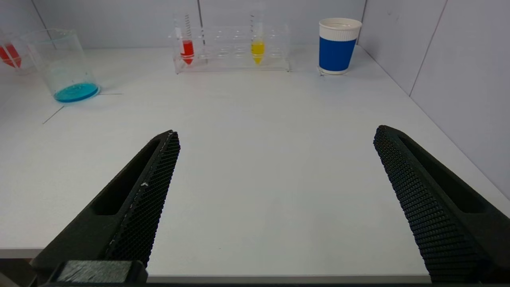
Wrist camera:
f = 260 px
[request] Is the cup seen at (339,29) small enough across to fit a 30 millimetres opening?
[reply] No
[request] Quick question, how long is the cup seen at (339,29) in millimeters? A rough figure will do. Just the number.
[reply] 112
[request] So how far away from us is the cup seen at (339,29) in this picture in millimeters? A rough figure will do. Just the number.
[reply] 454
